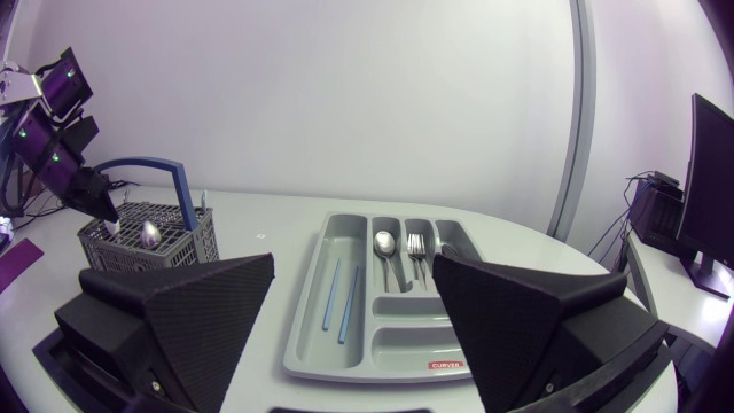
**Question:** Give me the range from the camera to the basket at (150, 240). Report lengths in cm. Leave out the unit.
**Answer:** 23.9

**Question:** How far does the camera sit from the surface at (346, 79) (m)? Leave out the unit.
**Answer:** 0.681

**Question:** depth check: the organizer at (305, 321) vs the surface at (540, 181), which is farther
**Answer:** surface at (540, 181)

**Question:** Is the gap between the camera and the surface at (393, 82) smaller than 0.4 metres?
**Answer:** no

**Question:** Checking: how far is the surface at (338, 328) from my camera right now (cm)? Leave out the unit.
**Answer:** 31.2

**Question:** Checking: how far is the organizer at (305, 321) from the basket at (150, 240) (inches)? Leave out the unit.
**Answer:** 8.5

